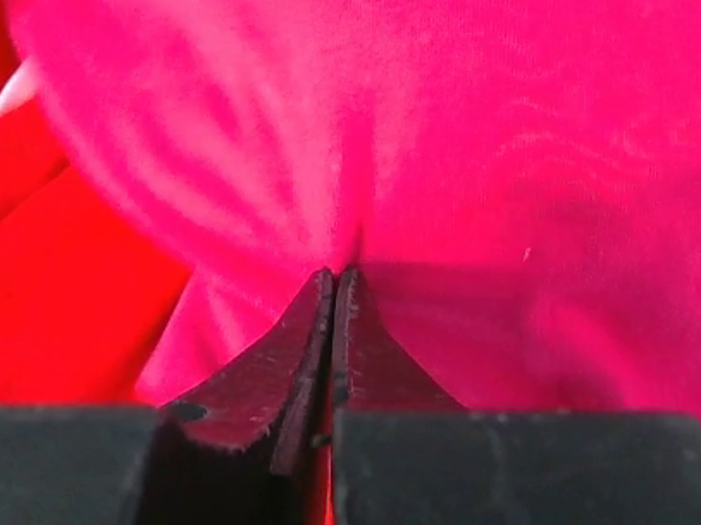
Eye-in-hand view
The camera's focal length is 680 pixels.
How far back from the lens is the crimson-pink cloth t-shirt @ (521, 52) (centimetres)?
14.9 centimeters.
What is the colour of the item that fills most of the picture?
It is bright pink.
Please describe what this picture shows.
The picture shows the dark jaws of a gripper at a piece of bright pink cloth, with a bright red surface visible at the left.
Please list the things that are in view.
Pink cloth, red surface, dark gripper jaws.
